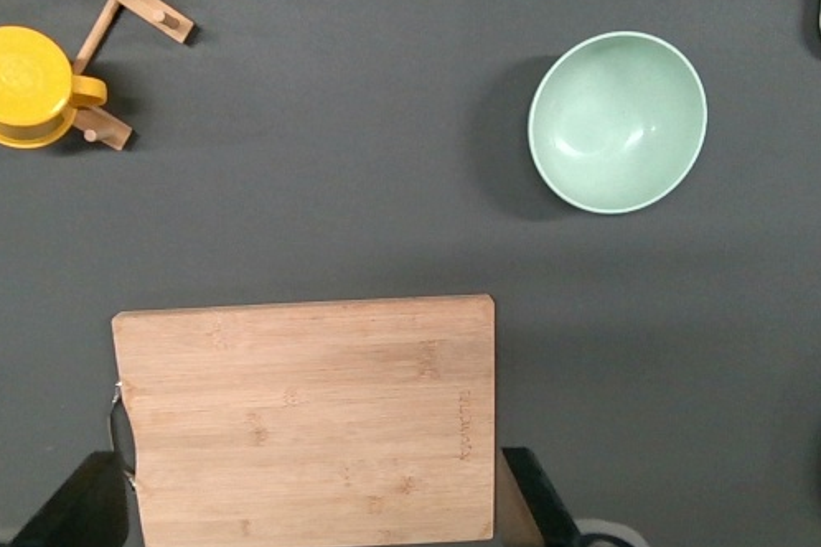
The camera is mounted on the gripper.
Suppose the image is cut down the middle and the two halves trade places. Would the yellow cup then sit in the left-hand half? no
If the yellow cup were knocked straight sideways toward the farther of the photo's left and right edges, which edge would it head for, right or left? right
